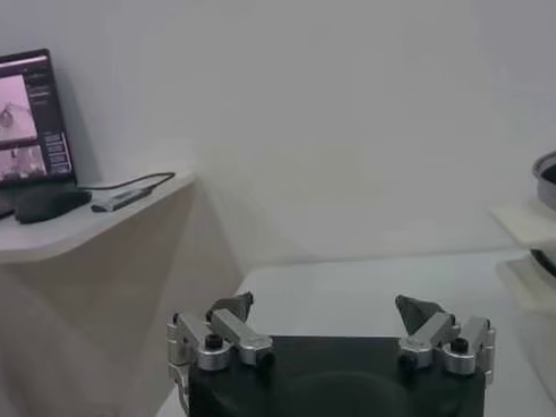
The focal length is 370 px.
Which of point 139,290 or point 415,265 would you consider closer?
point 415,265

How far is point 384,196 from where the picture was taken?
660 millimetres

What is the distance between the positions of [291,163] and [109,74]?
393 millimetres

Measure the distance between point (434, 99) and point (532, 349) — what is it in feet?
1.308

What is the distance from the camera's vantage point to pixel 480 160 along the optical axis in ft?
1.977

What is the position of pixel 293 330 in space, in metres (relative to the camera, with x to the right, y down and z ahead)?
(0.024, 0.175, 0.535)

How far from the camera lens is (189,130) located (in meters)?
0.729

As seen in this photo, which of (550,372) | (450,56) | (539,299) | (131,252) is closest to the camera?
(539,299)

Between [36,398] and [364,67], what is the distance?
1164 mm

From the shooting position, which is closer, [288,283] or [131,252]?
[288,283]

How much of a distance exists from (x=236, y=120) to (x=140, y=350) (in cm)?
59.1

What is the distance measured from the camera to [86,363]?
962mm

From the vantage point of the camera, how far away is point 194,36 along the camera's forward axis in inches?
26.69

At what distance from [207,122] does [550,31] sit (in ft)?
1.927

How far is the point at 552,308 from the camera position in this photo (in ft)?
0.918

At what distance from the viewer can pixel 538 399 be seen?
343 millimetres

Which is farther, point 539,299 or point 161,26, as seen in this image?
point 161,26

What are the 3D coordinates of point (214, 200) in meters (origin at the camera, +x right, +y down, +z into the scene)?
(-0.124, -0.017, 0.753)

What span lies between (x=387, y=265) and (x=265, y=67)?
16.22 inches

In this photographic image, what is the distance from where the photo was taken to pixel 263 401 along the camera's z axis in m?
0.125

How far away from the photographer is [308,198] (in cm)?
70.0

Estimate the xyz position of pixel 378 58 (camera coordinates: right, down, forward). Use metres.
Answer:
(0.167, -0.248, 0.604)

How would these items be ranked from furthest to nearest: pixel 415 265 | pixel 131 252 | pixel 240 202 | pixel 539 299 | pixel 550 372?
pixel 131 252 → pixel 240 202 → pixel 415 265 → pixel 550 372 → pixel 539 299
